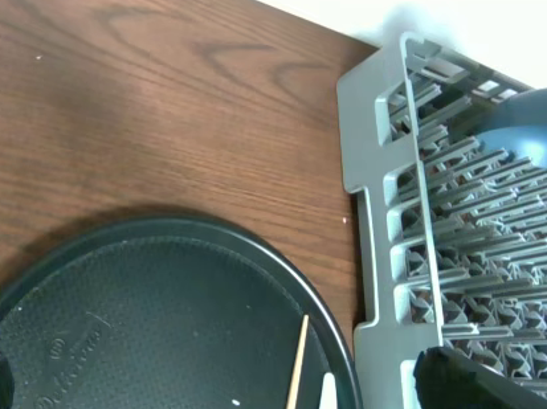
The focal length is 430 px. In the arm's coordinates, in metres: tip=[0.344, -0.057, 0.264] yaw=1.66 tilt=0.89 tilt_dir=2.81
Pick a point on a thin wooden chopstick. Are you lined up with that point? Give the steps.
Thin wooden chopstick: pixel (302, 335)
Where the gripper would land if lowered vertically: (55, 366)
Error right in the picture ≈ 0.226 m
Error up in the picture ≈ 0.031 m
Picture right, in the arm's axes = (cos(yaw), sin(yaw)) = (cos(1.66), sin(1.66)) = (-0.089, 0.996)
Picture up, in the arm's axes = (-sin(yaw), cos(yaw)) = (-0.996, -0.089)
Move = error right · picture right + error up · picture up = 0.226 · (-0.089, 0.996) + 0.031 · (-0.996, -0.089) = (-0.051, 0.222) m
Target = tip + move = (0.344, -0.057) + (-0.051, 0.222) = (0.293, 0.165) m
Distance to move = √((-0.051)² + 0.222²) = 0.228 m
Lined up (within 0.02 m)? 0.228 ≥ 0.02, so no
